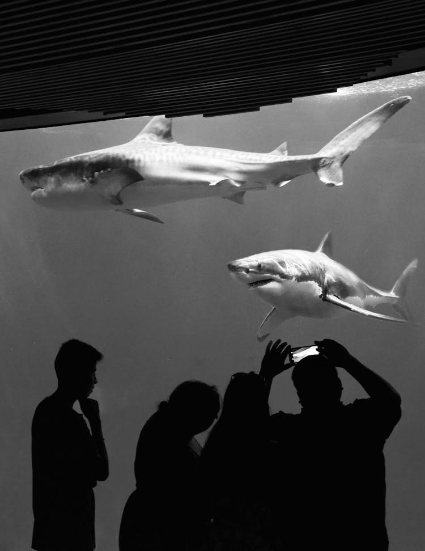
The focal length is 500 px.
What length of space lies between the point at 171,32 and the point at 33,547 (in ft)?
10.5

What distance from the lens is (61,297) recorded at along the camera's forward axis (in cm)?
2417

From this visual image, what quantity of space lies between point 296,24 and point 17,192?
75.8 feet

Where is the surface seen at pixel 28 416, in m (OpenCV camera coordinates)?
(-6.51, 4.99, 17.86)

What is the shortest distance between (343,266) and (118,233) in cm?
2170

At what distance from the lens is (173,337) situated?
26.2 m

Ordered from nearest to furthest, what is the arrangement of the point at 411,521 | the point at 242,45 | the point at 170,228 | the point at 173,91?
the point at 242,45 < the point at 173,91 < the point at 411,521 < the point at 170,228

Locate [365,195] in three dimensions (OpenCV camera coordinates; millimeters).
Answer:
(9128, -4741, 30031)

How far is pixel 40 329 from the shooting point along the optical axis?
2280 centimetres

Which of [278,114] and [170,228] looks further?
[170,228]

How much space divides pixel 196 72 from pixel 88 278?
22.0m

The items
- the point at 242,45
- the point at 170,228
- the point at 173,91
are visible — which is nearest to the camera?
the point at 242,45

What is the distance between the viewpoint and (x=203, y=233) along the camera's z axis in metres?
29.6

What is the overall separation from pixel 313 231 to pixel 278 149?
2546 cm

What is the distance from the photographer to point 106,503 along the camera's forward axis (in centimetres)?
1686

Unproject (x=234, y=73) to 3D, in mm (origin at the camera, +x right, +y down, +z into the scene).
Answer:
(155, -1399, 3502)

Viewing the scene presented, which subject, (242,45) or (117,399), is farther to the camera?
(117,399)

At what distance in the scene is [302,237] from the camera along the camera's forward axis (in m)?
29.5

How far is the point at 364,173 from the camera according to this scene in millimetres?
29875

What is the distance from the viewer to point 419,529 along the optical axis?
66.7 feet

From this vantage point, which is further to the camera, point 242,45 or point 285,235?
point 285,235

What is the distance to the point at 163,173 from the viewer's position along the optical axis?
14.0 ft

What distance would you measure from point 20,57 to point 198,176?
1629mm
